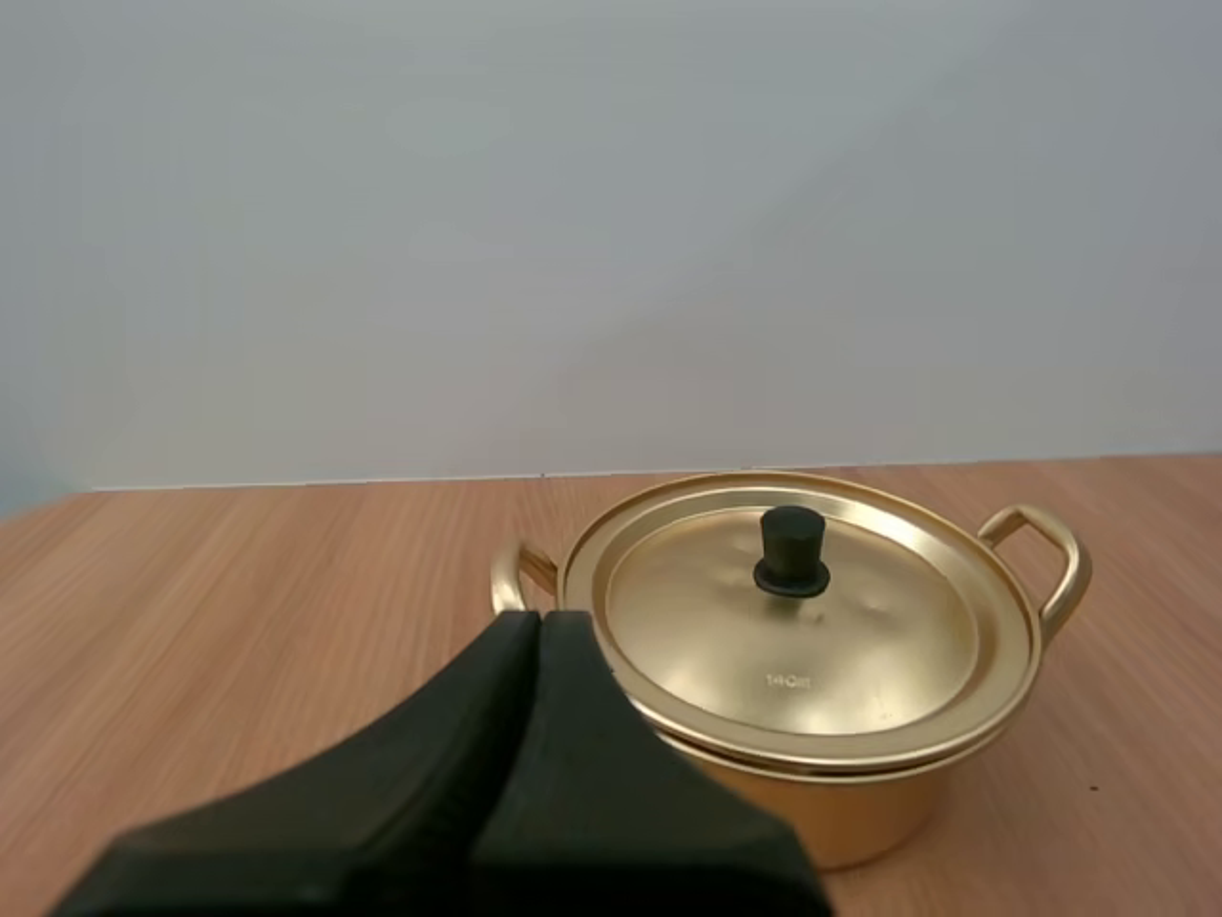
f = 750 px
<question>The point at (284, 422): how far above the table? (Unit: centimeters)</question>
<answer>About 4.5 cm</answer>
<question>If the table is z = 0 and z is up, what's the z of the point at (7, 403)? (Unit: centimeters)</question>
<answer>About 6.5 cm</answer>
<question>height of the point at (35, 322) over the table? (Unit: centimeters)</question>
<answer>About 11.5 cm</answer>
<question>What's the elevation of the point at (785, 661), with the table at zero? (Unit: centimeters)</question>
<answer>About 7.2 cm</answer>
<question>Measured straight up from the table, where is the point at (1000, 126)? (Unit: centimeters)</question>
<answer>About 21.7 cm</answer>
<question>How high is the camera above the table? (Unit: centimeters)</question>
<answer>About 23.7 cm</answer>
